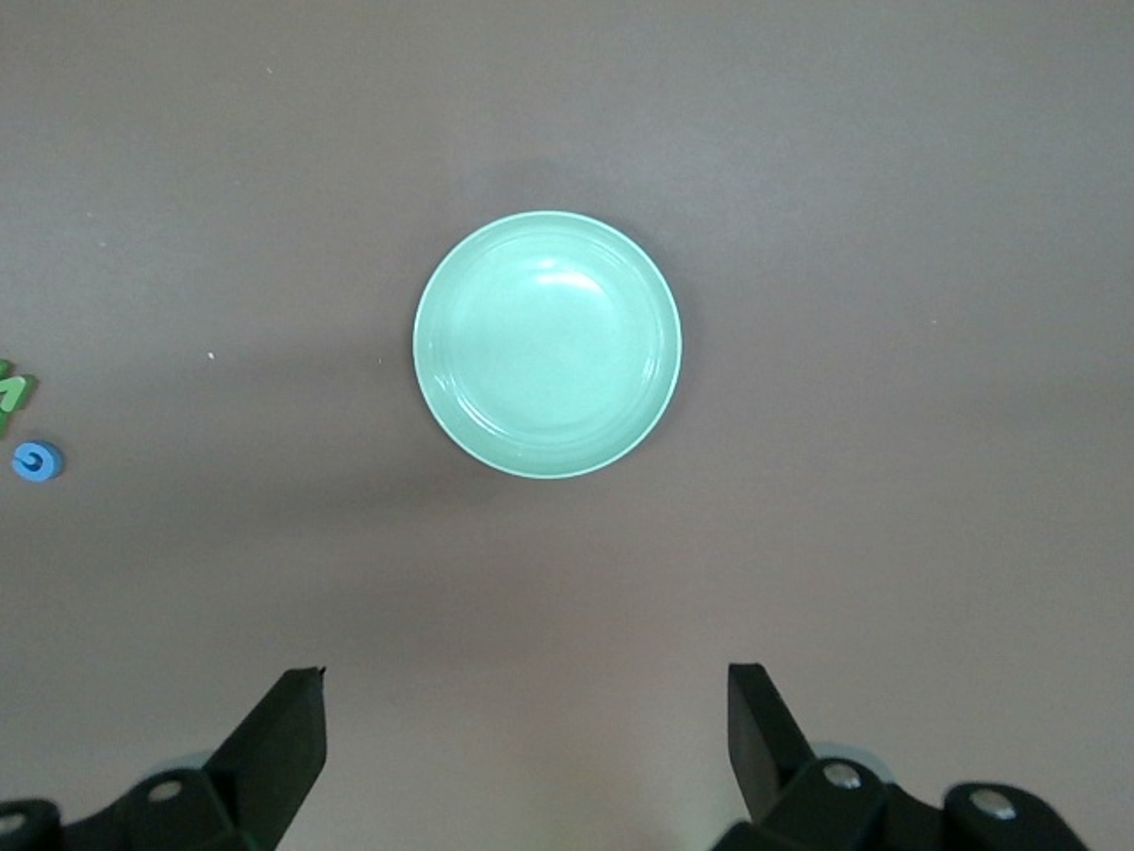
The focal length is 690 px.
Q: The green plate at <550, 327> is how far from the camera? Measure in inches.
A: 20.7 in
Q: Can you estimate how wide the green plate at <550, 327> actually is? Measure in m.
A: 0.197 m
